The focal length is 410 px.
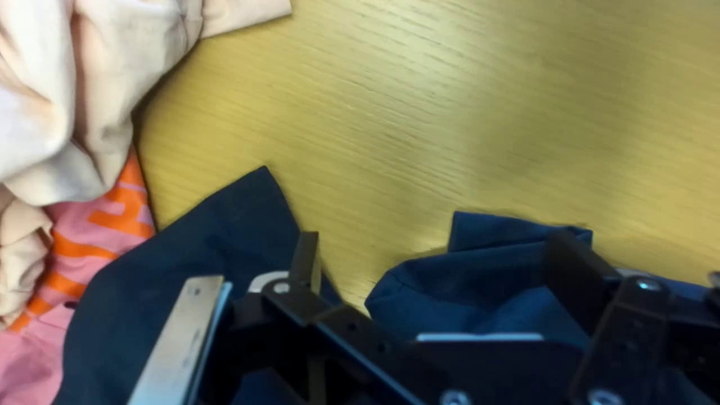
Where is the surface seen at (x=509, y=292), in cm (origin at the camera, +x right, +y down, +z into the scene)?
(8.4, 5.0, 23.4)

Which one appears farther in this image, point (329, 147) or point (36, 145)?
point (329, 147)

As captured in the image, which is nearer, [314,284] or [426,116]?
[314,284]

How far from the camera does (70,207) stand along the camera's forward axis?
225 mm

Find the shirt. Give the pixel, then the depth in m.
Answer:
[484,282], 0.233 m

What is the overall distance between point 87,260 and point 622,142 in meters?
0.308

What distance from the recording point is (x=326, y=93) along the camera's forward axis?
24.0 centimetres

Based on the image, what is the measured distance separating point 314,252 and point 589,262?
0.088m

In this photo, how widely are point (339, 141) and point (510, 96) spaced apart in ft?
0.332

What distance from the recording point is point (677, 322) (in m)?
0.111

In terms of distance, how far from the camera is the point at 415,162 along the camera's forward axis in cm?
23.9

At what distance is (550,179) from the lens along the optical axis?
0.237 metres

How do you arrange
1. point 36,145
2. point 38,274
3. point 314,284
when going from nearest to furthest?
point 314,284 < point 36,145 < point 38,274

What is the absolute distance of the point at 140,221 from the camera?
0.232 meters

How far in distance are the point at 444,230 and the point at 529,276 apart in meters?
0.053

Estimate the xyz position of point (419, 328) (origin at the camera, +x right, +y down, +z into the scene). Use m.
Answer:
(0.032, 0.069, 0.228)

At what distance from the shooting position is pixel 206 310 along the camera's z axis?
0.102 metres

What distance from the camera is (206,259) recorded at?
0.780 ft
